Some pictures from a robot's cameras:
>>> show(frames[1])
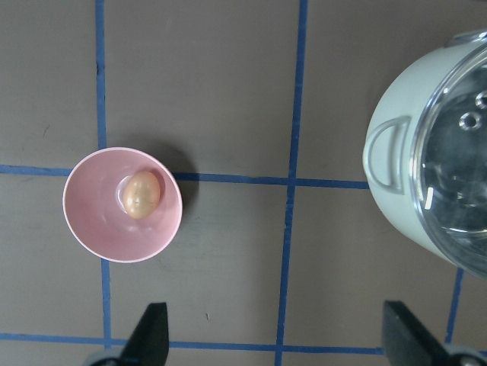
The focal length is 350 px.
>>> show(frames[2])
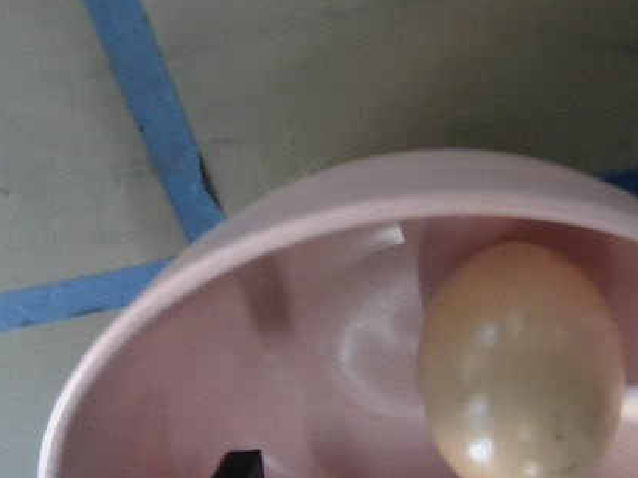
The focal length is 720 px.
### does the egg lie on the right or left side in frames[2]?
Right.

